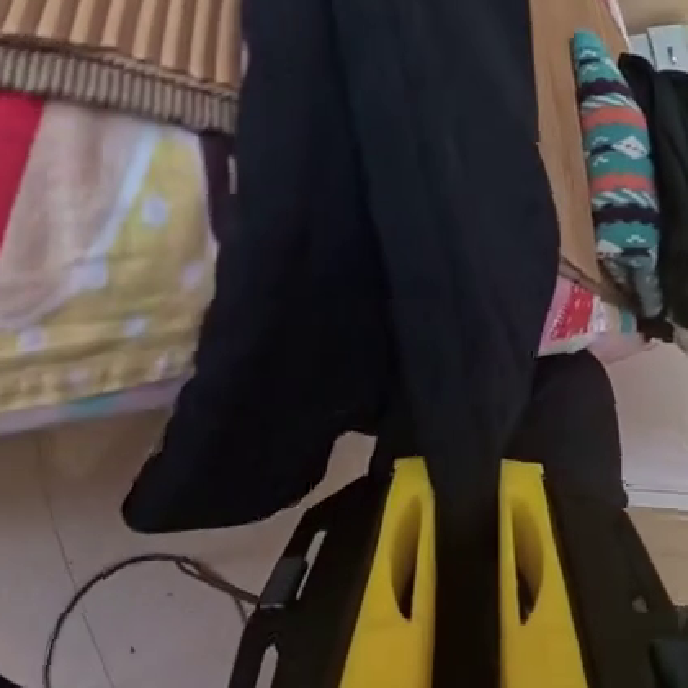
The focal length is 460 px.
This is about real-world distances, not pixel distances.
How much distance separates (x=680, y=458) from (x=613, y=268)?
2.326m

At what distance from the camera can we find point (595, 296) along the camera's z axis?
64.3 cm

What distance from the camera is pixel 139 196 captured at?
0.161m

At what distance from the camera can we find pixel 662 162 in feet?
2.134

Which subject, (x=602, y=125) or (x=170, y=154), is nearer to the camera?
(x=170, y=154)

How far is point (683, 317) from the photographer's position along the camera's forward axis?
28.07 inches

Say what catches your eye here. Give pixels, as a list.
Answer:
- black pants [388,97]

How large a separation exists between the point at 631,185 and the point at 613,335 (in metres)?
0.298

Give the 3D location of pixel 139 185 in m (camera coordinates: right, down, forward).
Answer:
(-0.074, -0.058, 0.160)

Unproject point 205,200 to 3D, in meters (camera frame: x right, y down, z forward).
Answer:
(-0.055, -0.057, 0.180)

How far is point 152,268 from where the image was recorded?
6.82 inches

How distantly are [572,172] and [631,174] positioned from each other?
6.61 inches

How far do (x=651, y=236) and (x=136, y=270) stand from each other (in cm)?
75.1

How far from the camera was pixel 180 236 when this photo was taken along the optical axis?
17.7 cm

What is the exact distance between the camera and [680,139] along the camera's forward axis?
62.3 cm

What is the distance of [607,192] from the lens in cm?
66.7
